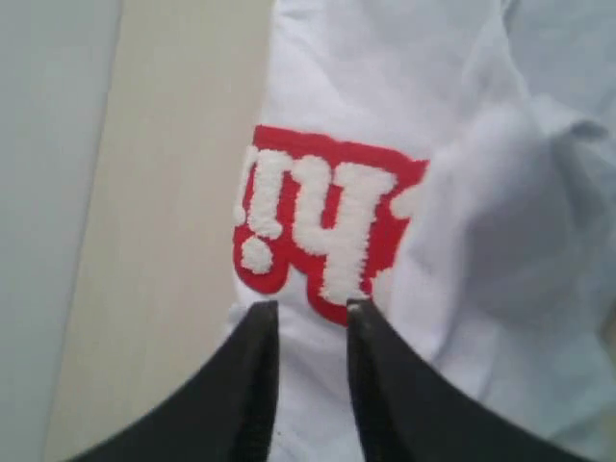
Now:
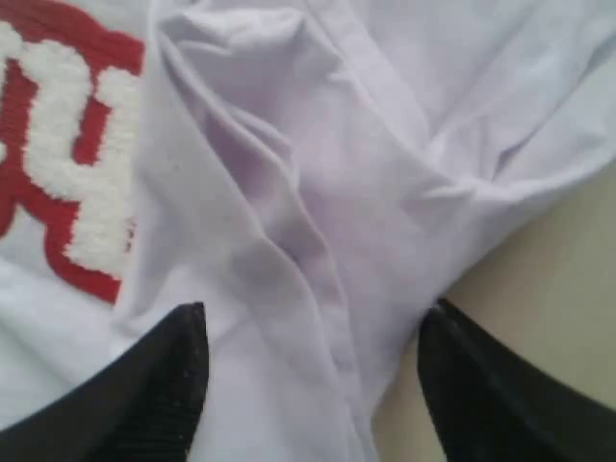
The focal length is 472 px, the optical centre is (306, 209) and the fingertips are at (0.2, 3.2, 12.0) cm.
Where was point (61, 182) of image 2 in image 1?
[314, 242]
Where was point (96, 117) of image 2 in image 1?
[334, 195]
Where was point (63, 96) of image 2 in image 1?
[315, 187]
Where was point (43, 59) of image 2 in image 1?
[304, 167]
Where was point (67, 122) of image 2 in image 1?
[317, 202]
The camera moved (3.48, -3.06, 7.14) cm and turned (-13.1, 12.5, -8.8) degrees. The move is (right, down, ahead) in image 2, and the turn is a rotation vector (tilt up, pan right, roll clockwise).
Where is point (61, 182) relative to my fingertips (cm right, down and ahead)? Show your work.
Same point in image 1: (314, 242)
Lens distortion: small
Without the rotation = (314, 242) rotated by (13.1, -12.5, 8.8) degrees = (212, 126)
Parallax in x = 212 - 61 = 151 px
Pixels from centre = 212 - 306 = -94 px
Depth = (focal length * move right - pixels from centre * move ahead) / parallax = (472 * 3.48 - (-94) * 7.14) / 151 = (1642.56 - (-671.16)) / 151 = 2313.72 / 151 = 15.3 cm
Right of the camera = (x - centre x) * depth / focal length = (61 - 306) * 15.3 / 472 = -7.9 cm
Down from the camera = (y - centre y) * depth / focal length = (182 - 209) * 15.3 / 472 = -0.9 cm
From the fingertips = (right, down, depth) - fingertips = (-7.9, -0.9, 15.3) - (0.2, 3.2, 12.0) = (-8.1, -4.1, 3.3) cm
If I closed now, would that point be between the fingertips? no
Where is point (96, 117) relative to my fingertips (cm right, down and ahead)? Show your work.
Same point in image 1: (334, 195)
Lens distortion: small
Without the rotation = (334, 195) rotated by (13.1, -12.5, 8.8) degrees = (240, 80)
Parallax in x = 240 - 96 = 144 px
Pixels from centre = 240 - 306 = -66 px
Depth = (focal length * move right - pixels from centre * move ahead) / parallax = (472 * 3.48 - (-66) * 7.14) / 144 = (1642.56 - (-471.24)) / 144 = 2113.8 / 144 = 14.7 cm
Right of the camera ~ -6.4 cm
Down from the camera ~ -2.8 cm
From the fingertips = (right, down, depth) - fingertips = (-6.4, -2.8, 14.7) - (0.2, 3.2, 12.0) = (-6.6, -6.0, 2.7) cm
If I closed now, would that point be between the fingertips? no
